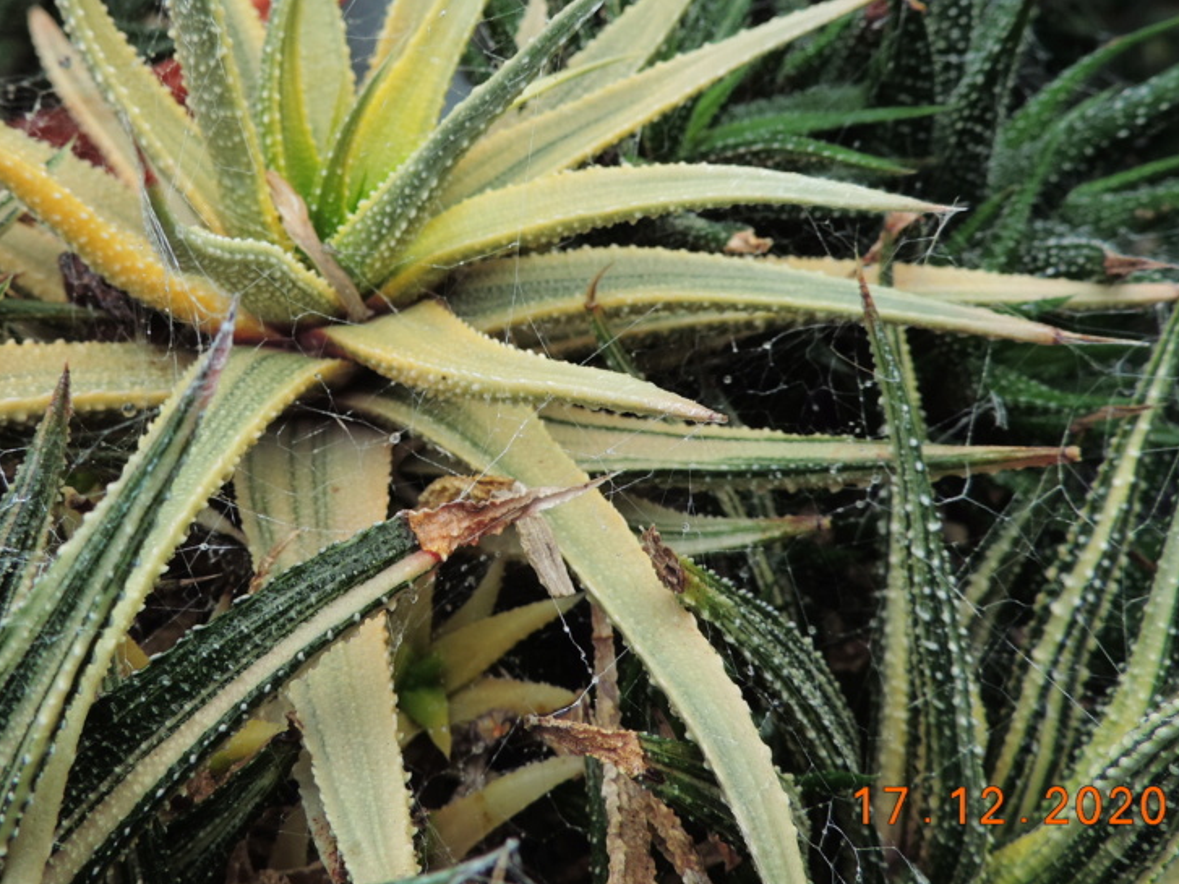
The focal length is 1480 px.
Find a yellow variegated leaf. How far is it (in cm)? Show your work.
Pixel: (694, 287)
Endpoints: (456, 281), (1079, 336)
Size in the image = √((1079 − 456)² + (336 − 281)²) = 625 px
Physical size ≈ 7.0 cm
Distance = focal length × physical size / size in the image = 1480 × 7.0 / 625 = 16.6 cm
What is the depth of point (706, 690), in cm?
14.2
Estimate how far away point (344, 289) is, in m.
0.163
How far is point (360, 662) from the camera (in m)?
0.148
